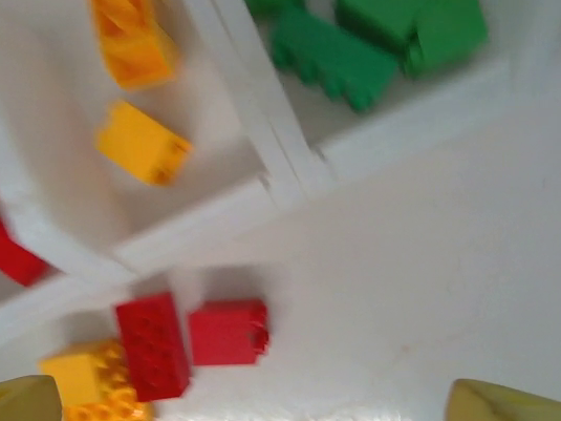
In the real world, how wide is the yellow plastic brick at <132, 140>, in centimeters? Round it.
Answer: about 3 centimeters
Give an estimate of the overall length of the yellow plastic brick at <132, 140>. Report lengths in centimeters. Round it.
Answer: about 5 centimeters
Depth reading at the yellow plastic brick at <132, 140>, in centimeters? Round it.
Answer: about 23 centimeters
